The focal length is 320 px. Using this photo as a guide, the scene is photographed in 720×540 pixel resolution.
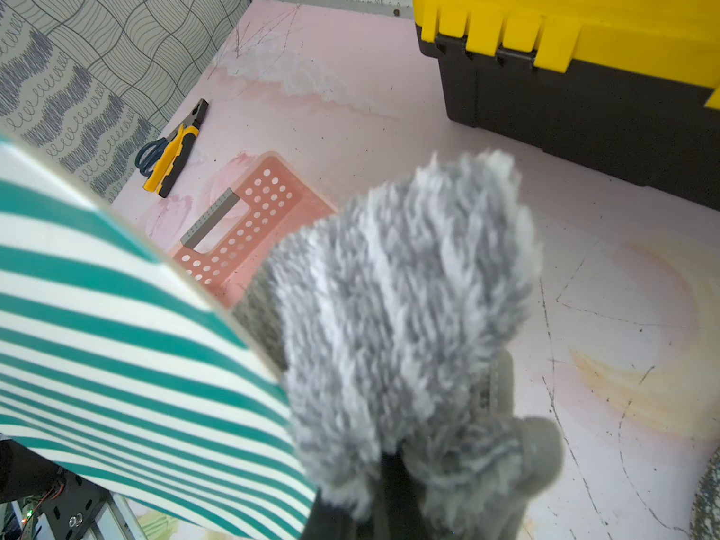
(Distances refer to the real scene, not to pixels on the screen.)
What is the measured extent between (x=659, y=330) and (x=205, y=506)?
1.140 ft

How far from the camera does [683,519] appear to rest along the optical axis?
229 millimetres

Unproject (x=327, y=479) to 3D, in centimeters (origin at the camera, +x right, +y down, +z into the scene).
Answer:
(-0.7, 4.3, 7.1)

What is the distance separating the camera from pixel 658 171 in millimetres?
269

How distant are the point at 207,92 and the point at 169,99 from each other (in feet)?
0.361

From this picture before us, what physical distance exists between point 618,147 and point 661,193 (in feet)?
0.222

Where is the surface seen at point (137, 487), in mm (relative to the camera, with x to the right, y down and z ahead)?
(-121, 110, 176)

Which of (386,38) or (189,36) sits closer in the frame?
(386,38)

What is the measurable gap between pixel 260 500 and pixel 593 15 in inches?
12.26

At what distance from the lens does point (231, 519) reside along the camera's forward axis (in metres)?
0.167

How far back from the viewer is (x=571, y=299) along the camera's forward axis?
0.292 m

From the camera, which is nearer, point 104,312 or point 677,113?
point 104,312

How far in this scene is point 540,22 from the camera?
8.26 inches

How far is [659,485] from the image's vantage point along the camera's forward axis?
0.782 feet

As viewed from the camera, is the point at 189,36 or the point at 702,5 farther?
the point at 189,36

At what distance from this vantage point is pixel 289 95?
501 millimetres

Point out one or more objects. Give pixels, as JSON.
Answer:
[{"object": "fluffy grey cloth", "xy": [401, 301]}]

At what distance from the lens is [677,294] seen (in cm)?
26.7
